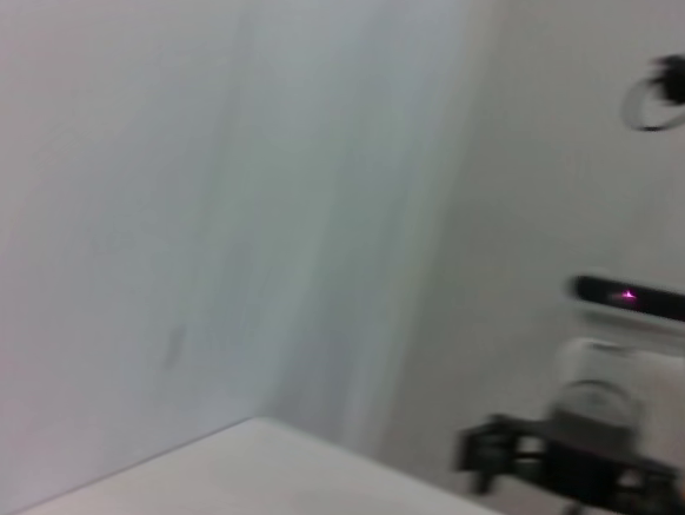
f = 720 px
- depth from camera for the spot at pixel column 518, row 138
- About 1.7 metres.
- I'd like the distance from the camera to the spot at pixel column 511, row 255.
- About 1.7 metres.
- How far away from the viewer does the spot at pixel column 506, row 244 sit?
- About 1.7 metres.
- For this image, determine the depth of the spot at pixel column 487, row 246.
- About 1.7 metres.
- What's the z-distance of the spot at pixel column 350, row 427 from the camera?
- About 1.5 metres.
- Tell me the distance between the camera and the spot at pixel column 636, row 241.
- About 1.6 metres.
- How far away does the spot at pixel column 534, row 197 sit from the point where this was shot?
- About 1.7 metres.
